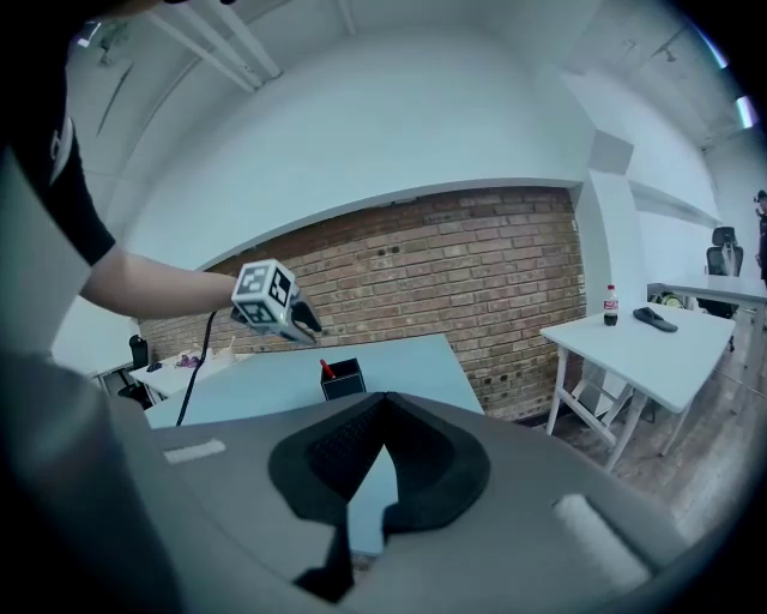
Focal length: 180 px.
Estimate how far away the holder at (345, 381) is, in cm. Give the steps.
True size ≈ 8.2 cm
Edge pixels: (320, 384), (361, 374)
Apparent size = √((361 − 320)² + (384 − 374)²) = 42 px
Depth = focal length × true size / apparent size = 180 × 8.2 / 42 = 35.1 cm
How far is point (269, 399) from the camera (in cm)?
46.4
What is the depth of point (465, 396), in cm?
35.9
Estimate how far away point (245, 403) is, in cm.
44.4
